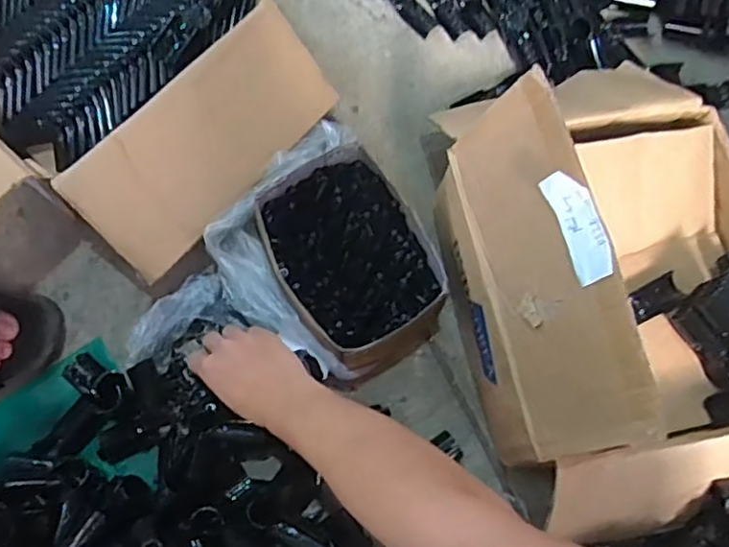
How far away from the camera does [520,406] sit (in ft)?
1.899

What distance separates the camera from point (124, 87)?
2.199ft

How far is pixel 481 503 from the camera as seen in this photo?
377mm

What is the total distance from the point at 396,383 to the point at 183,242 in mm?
275

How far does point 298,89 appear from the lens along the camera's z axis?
713mm

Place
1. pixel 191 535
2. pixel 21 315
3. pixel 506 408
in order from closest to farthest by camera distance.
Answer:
pixel 191 535 → pixel 506 408 → pixel 21 315

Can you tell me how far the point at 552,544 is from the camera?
354 millimetres

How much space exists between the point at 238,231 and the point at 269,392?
0.201 m

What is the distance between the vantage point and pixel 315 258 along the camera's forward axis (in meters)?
0.700

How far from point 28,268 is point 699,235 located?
0.739 meters

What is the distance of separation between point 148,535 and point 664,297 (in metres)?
0.545

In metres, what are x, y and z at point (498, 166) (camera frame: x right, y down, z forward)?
(0.118, -0.095, 0.578)

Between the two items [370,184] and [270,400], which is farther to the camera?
[370,184]

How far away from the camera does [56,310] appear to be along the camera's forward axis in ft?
2.254

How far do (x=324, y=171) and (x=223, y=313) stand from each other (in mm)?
186

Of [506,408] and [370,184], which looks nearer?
[506,408]

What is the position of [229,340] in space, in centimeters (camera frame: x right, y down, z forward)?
(-13.2, 6.5, 62.3)

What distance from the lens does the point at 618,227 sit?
67.9 cm

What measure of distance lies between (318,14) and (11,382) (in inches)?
22.66

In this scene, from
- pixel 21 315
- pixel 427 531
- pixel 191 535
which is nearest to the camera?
pixel 427 531

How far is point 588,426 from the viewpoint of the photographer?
1.664 feet

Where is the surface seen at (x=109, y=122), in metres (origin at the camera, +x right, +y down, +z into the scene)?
(-0.265, -0.157, 0.656)
